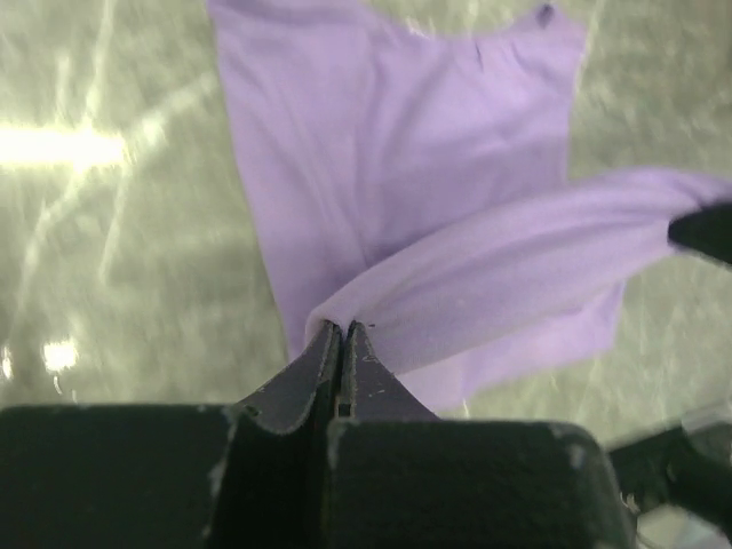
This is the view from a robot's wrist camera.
Which is closer to where the photo was taken from, the point at (626,404) or the point at (90,53)?
Answer: The point at (90,53) is closest.
Need to know how much deeper the point at (606,148) is than the point at (206,206).
Answer: About 4.8 in.
What's the camera's distance to the point at (121,119)?
Answer: Close to 8.4 in.
Which of the point at (598,525) and the point at (408,112) is at the front, depth-wise?
Answer: The point at (598,525) is nearer.
Give me the direct distance from the point at (606,148) to the point at (626,404).
Answer: About 9.1 in apart.
